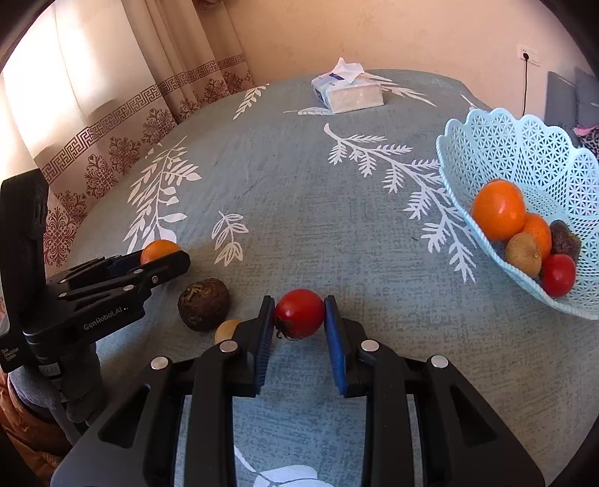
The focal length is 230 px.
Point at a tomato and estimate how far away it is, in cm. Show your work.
Pixel: (300, 312)
Endpoints: (293, 290), (304, 338)
Apparent size = sqrt((304 - 293)^2 + (338 - 290)^2) = 49 px
Actual size ≈ 2.5 cm
Depth = focal length * actual size / apparent size = 230 * 2.5 / 49 = 11.7 cm
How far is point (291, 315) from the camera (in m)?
0.108
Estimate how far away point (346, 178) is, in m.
0.213
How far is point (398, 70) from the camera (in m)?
0.388
